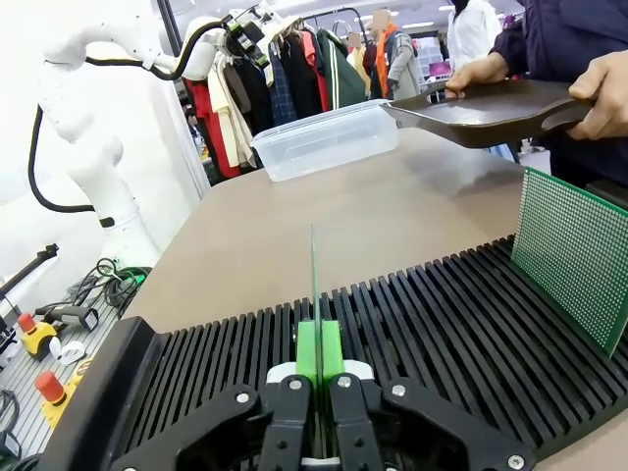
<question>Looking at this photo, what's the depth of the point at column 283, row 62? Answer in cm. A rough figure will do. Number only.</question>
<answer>175</answer>
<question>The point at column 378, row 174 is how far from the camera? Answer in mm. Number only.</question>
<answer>615</answer>
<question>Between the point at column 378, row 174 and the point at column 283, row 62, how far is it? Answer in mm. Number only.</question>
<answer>1459</answer>
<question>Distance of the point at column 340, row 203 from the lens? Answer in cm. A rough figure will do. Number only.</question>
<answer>53</answer>
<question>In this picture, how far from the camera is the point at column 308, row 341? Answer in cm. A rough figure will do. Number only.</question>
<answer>13</answer>
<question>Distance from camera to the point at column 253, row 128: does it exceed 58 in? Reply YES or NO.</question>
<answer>YES</answer>
